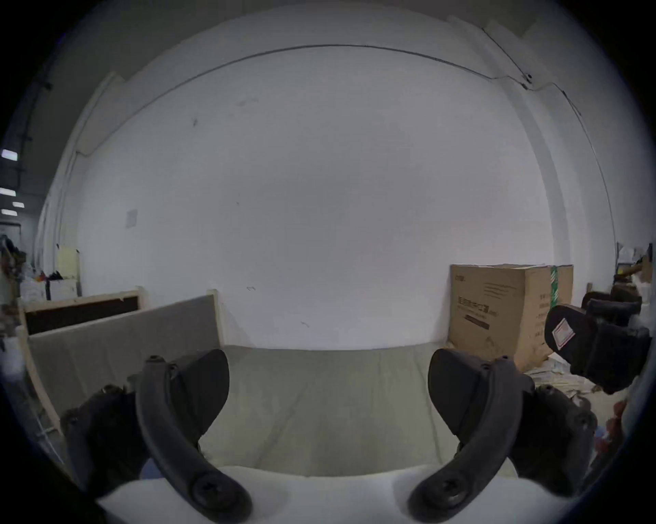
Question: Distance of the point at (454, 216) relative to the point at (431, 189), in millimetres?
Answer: 228 mm

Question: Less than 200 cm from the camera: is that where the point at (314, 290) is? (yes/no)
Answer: yes

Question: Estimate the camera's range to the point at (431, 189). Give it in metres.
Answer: 1.051 m

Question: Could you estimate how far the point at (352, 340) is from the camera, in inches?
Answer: 42.9 in

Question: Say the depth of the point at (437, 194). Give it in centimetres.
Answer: 105.0 cm

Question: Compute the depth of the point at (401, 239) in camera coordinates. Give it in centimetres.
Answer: 107.5 cm

